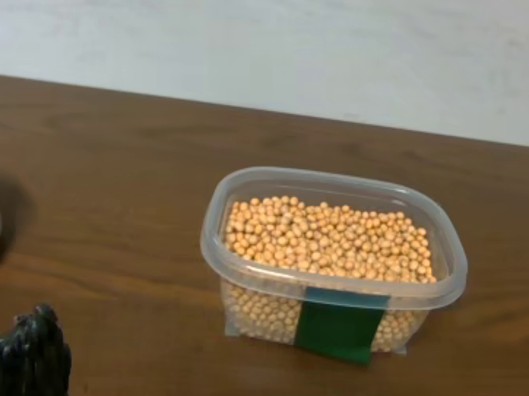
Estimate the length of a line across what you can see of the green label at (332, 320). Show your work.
Actual span ~ 4.5 cm
Endpoints: (301, 312), (375, 331)
Span in the image = sqrt((375 - 301)**2 + (331 - 312)**2) = 76 px
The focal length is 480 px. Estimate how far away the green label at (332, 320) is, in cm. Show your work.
Distance from the camera = focal length * actual span / span in the image = 480 * 4.5 / 76 = 28.4 cm
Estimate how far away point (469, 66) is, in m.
0.595
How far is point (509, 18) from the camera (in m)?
0.566
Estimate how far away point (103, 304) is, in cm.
31.1
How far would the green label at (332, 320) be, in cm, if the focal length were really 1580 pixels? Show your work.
Distance from the camera = focal length * actual span / span in the image = 1580 * 4.5 / 76 = 93.6 cm
